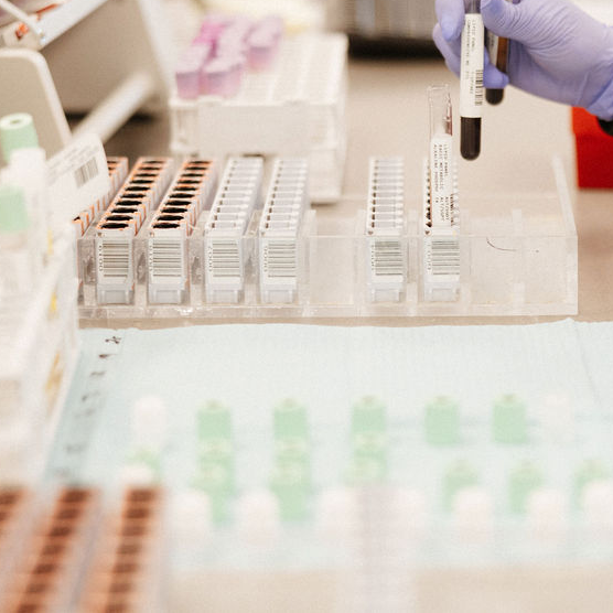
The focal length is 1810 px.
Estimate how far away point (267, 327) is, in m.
0.992
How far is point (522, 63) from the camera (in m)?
1.117
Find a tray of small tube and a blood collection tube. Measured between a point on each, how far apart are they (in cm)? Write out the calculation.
Tray of small tube: at (322, 247), depth ≈ 102.9 cm
Blood collection tube: at (470, 76), depth ≈ 103.6 cm
Difference across the image ≈ 13.0 cm
Depth difference = 103.6 − 102.9 = 0.7 cm
Distance = √(difference across the image² + depth difference²) = √(13.0² + 0.7²) = 13.0 cm
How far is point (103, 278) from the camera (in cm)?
101.4
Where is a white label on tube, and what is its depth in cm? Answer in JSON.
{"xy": [471, 67], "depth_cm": 103.5}
